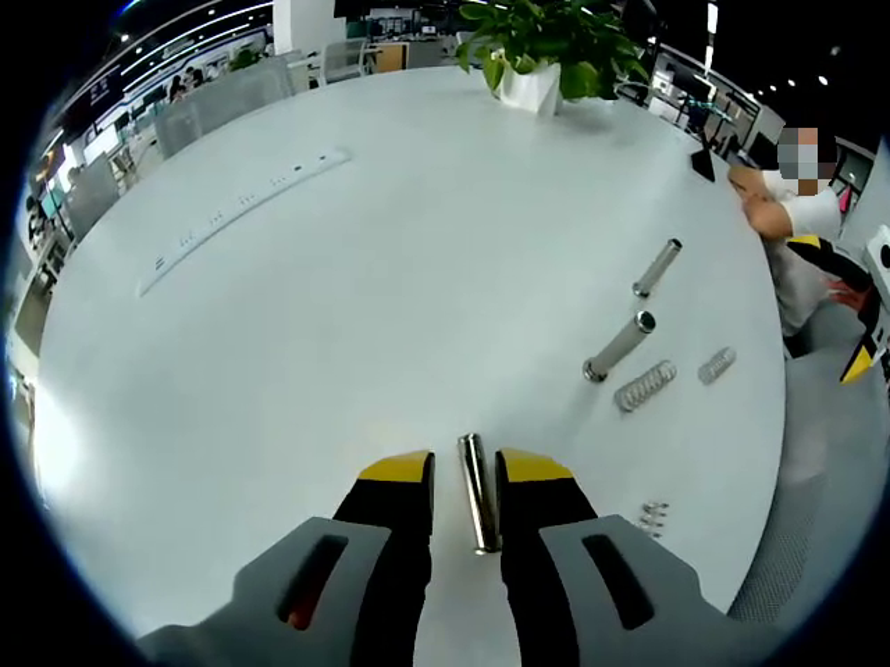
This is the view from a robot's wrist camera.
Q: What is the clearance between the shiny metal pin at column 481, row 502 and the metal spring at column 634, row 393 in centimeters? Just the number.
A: 8.5
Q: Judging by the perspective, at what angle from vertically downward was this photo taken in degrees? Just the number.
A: 31
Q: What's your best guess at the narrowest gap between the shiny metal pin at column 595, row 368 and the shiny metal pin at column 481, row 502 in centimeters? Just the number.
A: 7.3
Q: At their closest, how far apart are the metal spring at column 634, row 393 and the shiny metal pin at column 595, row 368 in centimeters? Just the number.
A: 1.1
